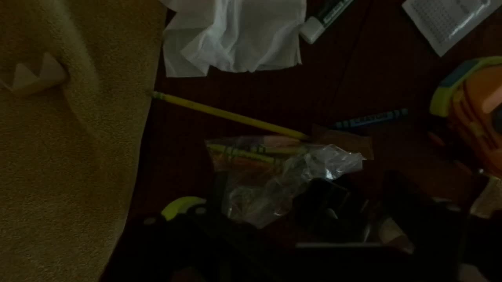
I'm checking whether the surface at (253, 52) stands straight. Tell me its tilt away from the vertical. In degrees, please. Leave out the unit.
81
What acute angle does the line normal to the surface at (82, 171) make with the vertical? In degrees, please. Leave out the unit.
4
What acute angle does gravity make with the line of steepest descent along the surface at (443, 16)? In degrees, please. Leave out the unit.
85
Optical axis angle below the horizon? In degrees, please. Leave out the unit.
76
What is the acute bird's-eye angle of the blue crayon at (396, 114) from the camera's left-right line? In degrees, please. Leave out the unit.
11
